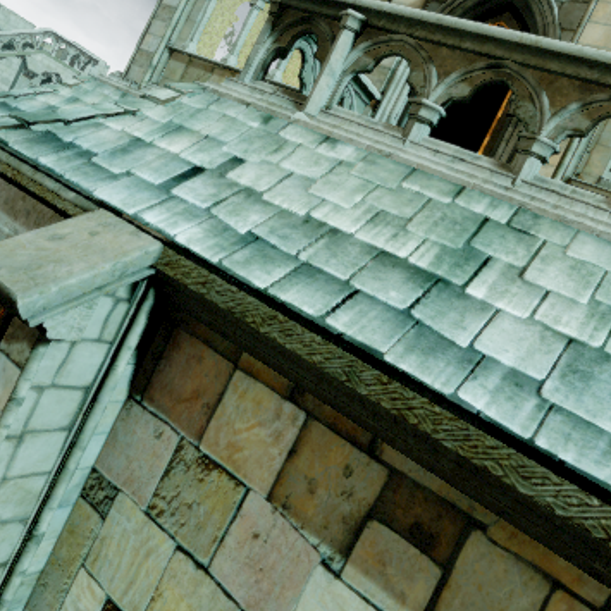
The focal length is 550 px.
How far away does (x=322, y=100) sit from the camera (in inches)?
194

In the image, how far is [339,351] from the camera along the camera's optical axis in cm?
317

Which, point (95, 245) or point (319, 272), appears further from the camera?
point (95, 245)

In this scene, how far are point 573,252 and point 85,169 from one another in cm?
379

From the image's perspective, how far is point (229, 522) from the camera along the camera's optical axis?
3.76 metres

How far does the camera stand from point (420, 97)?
4522 mm

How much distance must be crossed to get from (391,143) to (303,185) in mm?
894

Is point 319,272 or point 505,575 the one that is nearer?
point 505,575

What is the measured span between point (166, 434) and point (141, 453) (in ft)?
0.83

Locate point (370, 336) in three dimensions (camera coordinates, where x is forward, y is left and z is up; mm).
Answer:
(3090, -380, -168)

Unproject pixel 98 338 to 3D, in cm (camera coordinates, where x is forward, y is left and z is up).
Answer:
(402, 142, -22)

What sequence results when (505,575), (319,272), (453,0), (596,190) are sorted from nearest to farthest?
(505,575), (319,272), (596,190), (453,0)

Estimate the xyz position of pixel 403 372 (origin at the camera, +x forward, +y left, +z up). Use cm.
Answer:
(291, -53, -35)

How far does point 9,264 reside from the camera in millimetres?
3592

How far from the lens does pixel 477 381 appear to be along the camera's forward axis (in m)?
2.84

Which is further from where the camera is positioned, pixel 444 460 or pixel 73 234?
pixel 73 234

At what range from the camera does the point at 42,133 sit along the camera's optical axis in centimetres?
512

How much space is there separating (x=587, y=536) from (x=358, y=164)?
118 inches

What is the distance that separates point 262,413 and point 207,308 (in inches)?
31.8

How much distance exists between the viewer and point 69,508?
4433 millimetres

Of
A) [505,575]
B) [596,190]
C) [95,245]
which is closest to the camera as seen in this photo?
[505,575]

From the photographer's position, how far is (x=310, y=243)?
12.3 feet

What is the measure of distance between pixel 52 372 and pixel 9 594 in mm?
1759
